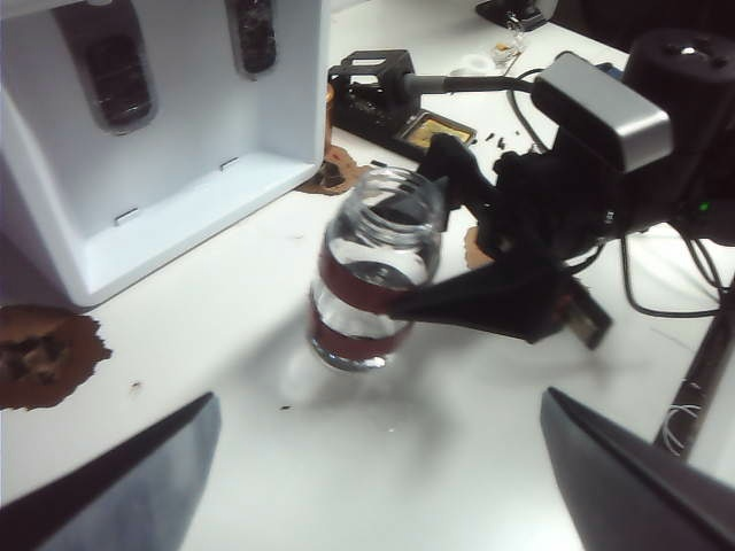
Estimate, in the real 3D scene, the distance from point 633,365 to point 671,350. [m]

Somewhere around 0.039 m.

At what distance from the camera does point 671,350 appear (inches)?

About 16.0 in.

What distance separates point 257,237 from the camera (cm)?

I'd estimate 43.7 cm.

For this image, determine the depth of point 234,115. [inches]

Somewhere near 17.1 in.

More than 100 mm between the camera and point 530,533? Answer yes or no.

yes

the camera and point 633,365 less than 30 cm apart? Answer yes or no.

no

